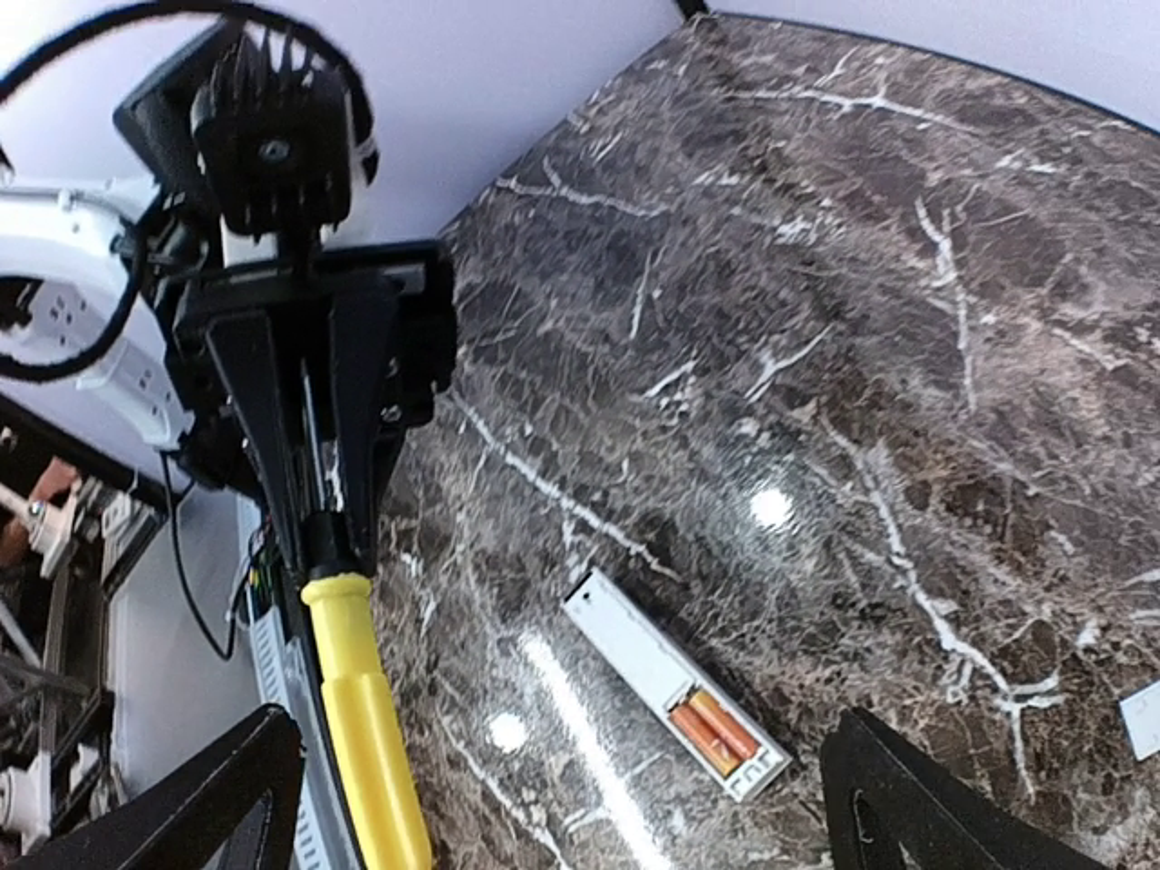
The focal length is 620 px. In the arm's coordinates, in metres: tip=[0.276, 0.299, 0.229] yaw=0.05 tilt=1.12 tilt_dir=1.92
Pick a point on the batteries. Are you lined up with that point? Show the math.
Batteries: at (713, 733)
Where the gripper would land if lowered vertically: (807, 765)
Offset right in the image ≈ -0.040 m
Offset up in the image ≈ 0.021 m
Image right, in the arm's axes = (cos(yaw), sin(yaw)) = (cos(0.05), sin(0.05)) = (0.999, 0.050)
Image up, in the arm's axes = (-sin(yaw), cos(yaw)) = (-0.050, 0.999)
Move = offset right × image right + offset up × image up = -0.040 × (0.999, 0.050) + 0.021 × (-0.050, 0.999) = (-0.041, 0.019) m
New position = tip + move = (0.276, 0.299) + (-0.041, 0.019) = (0.235, 0.318) m
Length of the move = √((-0.041)² + 0.019²) = 0.045 m
Lined up (within 0.02 m)? 0.045 ≥ 0.02, so no
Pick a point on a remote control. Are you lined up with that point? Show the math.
Remote control: at (653, 667)
Where the gripper would land if lowered vertically: (807, 765)
Offset right in the image ≈ -0.068 m
Offset up in the image ≈ 0.058 m
Image right, in the arm's axes = (cos(yaw), sin(yaw)) = (cos(0.05), sin(0.05)) = (0.999, 0.050)
Image up, in the arm's axes = (-sin(yaw), cos(yaw)) = (-0.050, 0.999)
Move = offset right × image right + offset up × image up = -0.068 × (0.999, 0.050) + 0.058 × (-0.050, 0.999) = (-0.071, 0.055) m
New position = tip + move = (0.276, 0.299) + (-0.071, 0.055) = (0.205, 0.354) m
Length of the move = √((-0.071)² + 0.055²) = 0.090 m
Lined up (within 0.02 m)? 0.090 ≥ 0.02, so no
